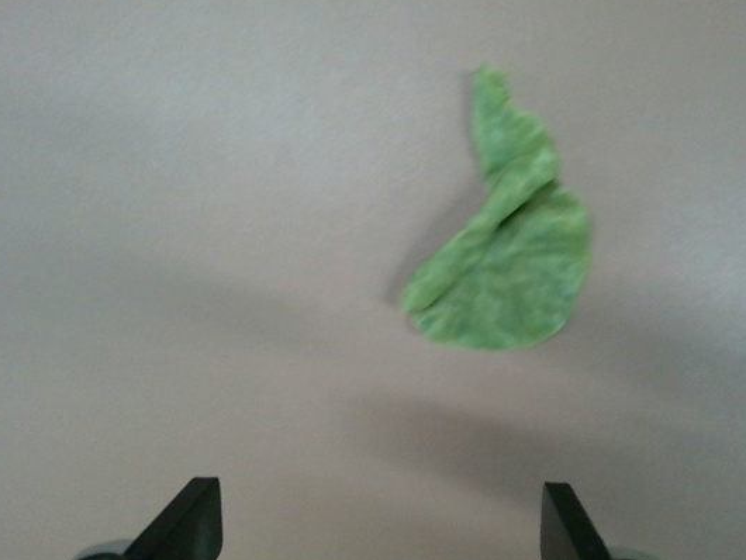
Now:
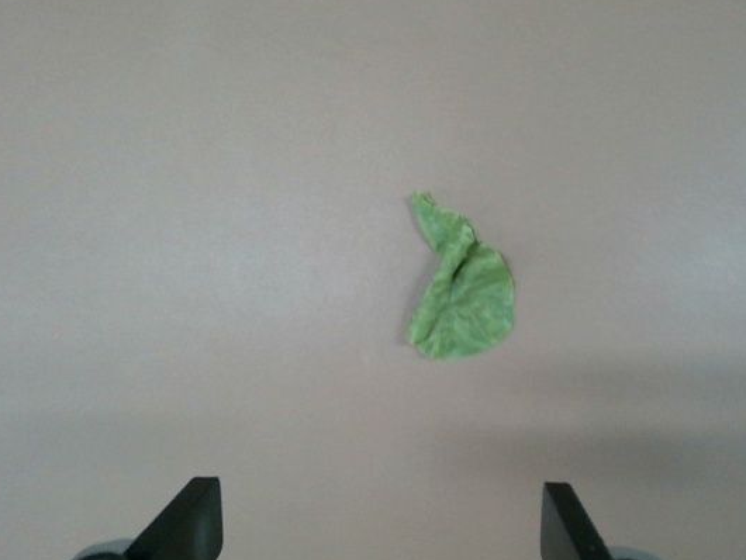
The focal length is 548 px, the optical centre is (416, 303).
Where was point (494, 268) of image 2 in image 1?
[569, 232]
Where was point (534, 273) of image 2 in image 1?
[624, 257]
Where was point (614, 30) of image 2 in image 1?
out of view
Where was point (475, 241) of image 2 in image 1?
[552, 179]
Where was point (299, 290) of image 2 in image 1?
[254, 173]
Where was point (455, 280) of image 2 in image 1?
[500, 232]
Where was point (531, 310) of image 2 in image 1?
[599, 311]
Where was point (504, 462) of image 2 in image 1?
[485, 509]
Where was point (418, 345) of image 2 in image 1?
[413, 315]
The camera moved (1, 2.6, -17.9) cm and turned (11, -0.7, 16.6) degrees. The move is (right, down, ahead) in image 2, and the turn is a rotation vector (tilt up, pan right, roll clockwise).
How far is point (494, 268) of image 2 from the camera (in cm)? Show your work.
Same point in image 1: (569, 232)
Lens distortion: small
Corrected for the turn = (569, 232) rotated by (-11, 0.7, -16.6) degrees = (563, 295)
Shift in x = 563 − 494 = 69 px
Pixels from centre = 563 − 416 = 147 px
Depth = (focal length × move right − pixels from centre × move ahead) ÷ shift = (548 × 1 − 147 × (-17.9)) ÷ 69 = (548 − (-2631.3)) ÷ 69 = 3179.3 ÷ 69 = 46.1 cm
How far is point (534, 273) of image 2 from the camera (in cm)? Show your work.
Same point in image 1: (624, 257)
Lens distortion: small
Corrected for the turn = (624, 257) rotated by (-11, 0.7, -16.6) degrees = (623, 303)
Shift in x = 623 − 534 = 89 px
Pixels from centre = 623 − 416 = 207 px
Depth = (focal length × move right − pixels from centre × move ahead) ÷ shift = (548 × 1 − 207 × (-17.9)) ÷ 89 = (548 − (-3705.3)) ÷ 89 = 4253.3 ÷ 89 = 47.8 cm
